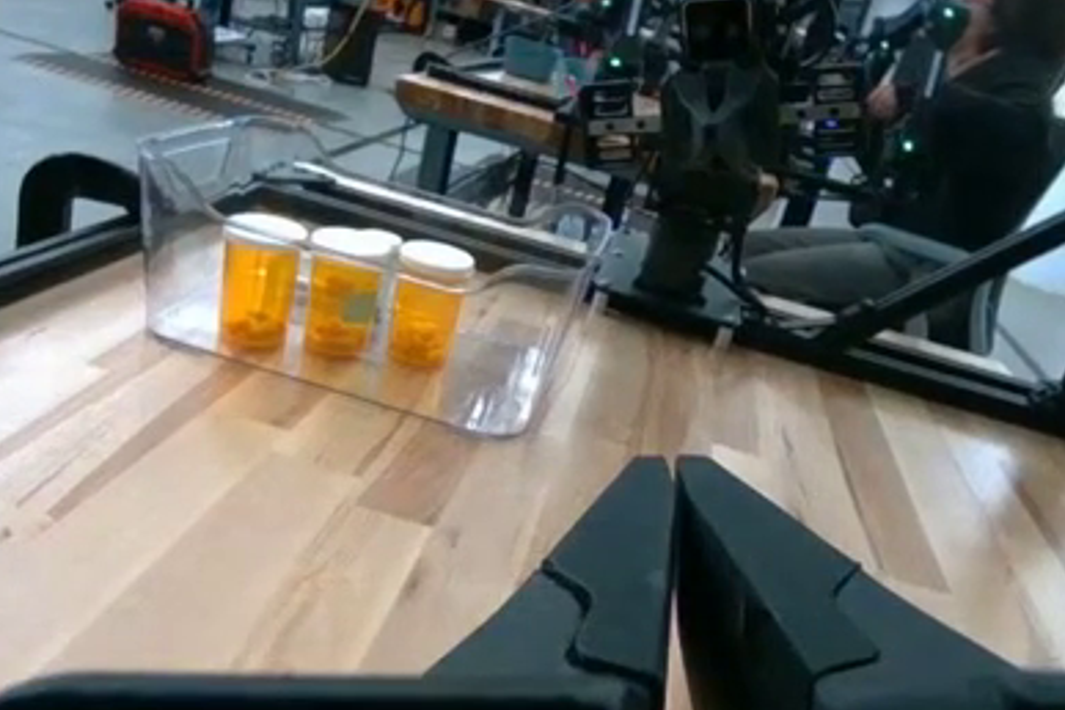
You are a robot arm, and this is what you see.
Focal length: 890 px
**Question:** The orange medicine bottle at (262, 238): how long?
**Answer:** It's about 7.9 centimeters long.

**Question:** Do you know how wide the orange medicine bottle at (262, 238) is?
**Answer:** That'd be about 3.9 centimeters.

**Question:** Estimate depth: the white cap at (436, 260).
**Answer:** The camera is 53.7 centimeters from the white cap at (436, 260).

